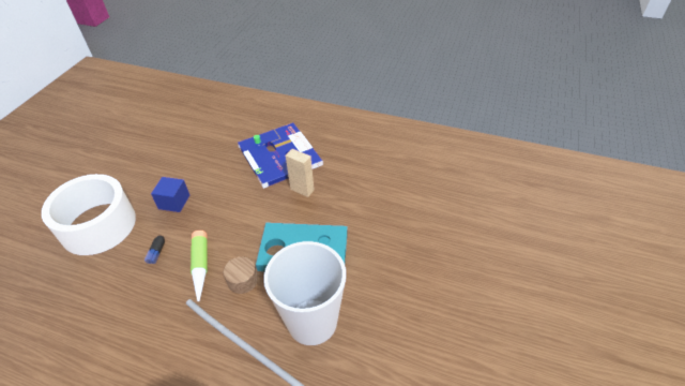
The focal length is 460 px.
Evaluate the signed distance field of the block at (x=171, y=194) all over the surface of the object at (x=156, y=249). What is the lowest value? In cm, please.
~4.6 cm
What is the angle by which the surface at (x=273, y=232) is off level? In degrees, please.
~0 degrees
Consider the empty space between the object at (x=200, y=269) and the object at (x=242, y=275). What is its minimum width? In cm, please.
~2.4 cm
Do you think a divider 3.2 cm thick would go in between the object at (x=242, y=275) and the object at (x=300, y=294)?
yes
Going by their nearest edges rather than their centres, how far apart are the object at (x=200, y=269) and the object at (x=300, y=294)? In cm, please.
~9.9 cm
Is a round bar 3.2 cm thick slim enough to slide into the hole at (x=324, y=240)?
no
